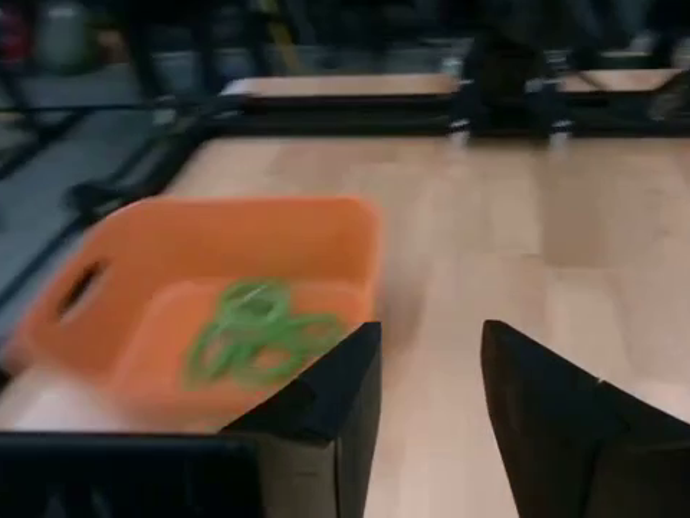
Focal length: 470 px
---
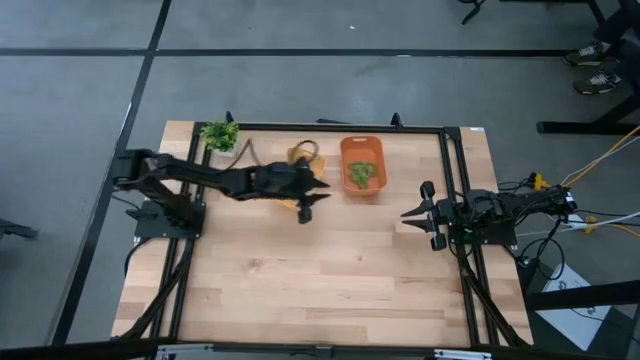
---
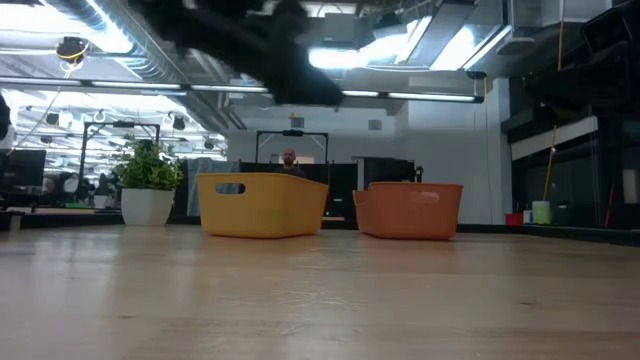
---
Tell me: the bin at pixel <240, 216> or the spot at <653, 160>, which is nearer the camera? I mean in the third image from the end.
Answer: the bin at pixel <240, 216>
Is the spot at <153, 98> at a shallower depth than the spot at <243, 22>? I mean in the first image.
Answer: no
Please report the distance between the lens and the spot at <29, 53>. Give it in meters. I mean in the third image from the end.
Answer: 3.38 m
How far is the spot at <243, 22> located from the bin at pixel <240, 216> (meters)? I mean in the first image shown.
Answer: 2.11 m
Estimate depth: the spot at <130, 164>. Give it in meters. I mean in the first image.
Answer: 2.43 m
